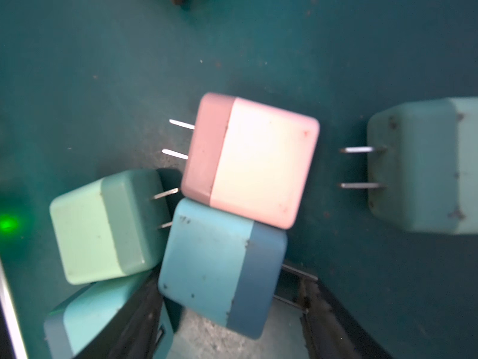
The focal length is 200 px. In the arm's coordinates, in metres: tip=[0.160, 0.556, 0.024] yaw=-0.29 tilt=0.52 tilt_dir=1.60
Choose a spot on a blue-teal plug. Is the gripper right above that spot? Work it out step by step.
Blue-teal plug: pixel (217, 264)
Going straight down, the gripper lands at: (235, 287)
Error right in the image ~ -0.004 m
Error up in the image ~ 0.018 m
Image right, in the arm's axes = (cos(yaw), sin(yaw)) = (cos(-0.29), sin(-0.29)) = (0.958, -0.286)
Image up, in the arm's axes = (-sin(yaw), cos(yaw)) = (0.286, 0.958)
Move = error right * image right + error up * image up = -0.004 * (0.958, -0.286) + 0.018 * (0.286, 0.958) = (0.001, 0.018) m
Target = tip + move = (0.160, 0.556) + (0.001, 0.018) = (0.161, 0.574) m
Distance to move = sqrt(0.001**2 + 0.018**2) = 0.018 m
Lined up (within 0.02 m)? 0.018 < 0.02, so yes
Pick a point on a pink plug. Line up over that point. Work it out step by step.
Pink plug: pixel (254, 162)
Going straight down, the gripper lands at: (235, 287)
Error right in the image ~ 0.009 m
Error up in the image ~ 0.054 m
Image right, in the arm's axes = (cos(yaw), sin(yaw)) = (cos(-0.29), sin(-0.29)) = (0.958, -0.286)
Image up, in the arm's axes = (-sin(yaw), cos(yaw)) = (0.286, 0.958)
Move = error right * image right + error up * image up = 0.009 * (0.958, -0.286) + 0.054 * (0.286, 0.958) = (0.024, 0.049) m
Target = tip + move = (0.160, 0.556) + (0.024, 0.049) = (0.184, 0.605) m
Distance to move = sqrt(0.024**2 + 0.049**2) = 0.055 m
Lined up to begin with (within 0.02 m)? 0.055 >= 0.02, so no
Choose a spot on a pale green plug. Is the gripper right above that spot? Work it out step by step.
Pale green plug: pixel (100, 227)
Going straight down, the gripper lands at: (235, 287)
Error right in the image ~ -0.059 m
Error up in the image ~ 0.027 m
Image right, in the arm's axes = (cos(yaw), sin(yaw)) = (cos(-0.29), sin(-0.29)) = (0.958, -0.286)
Image up, in the arm's axes = (-sin(yaw), cos(yaw)) = (0.286, 0.958)
Move = error right * image right + error up * image up = -0.059 * (0.958, -0.286) + 0.027 * (0.286, 0.958) = (-0.049, 0.043) m
Target = tip + move = (0.160, 0.556) + (-0.049, 0.043) = (0.111, 0.599) m
Distance to move = sqrt((-0.049)**2 + 0.043**2) = 0.065 m
Lined up (within 0.02 m)? 0.065 >= 0.02, so no
